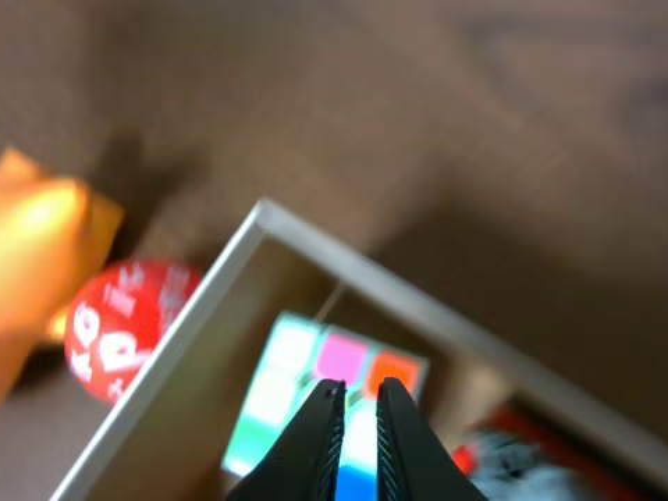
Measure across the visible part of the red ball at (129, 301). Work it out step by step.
Physical size ≈ 5.6 cm
Edges: (78, 378), (157, 260)
Size in pixels = √((157 - 78)² + (378 - 260)²) = 142 px
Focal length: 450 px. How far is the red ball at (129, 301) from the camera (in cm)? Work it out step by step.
Depth = focal length × physical size / size in pixels = 450 × 5.6 / 142 = 17.7 cm
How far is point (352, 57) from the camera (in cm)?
25.8
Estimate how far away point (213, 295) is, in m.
0.134
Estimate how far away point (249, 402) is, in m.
0.159
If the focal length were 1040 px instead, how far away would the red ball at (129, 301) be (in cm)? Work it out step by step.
Depth = focal length × physical size / size in pixels = 1040 × 5.6 / 142 = 41.0 cm
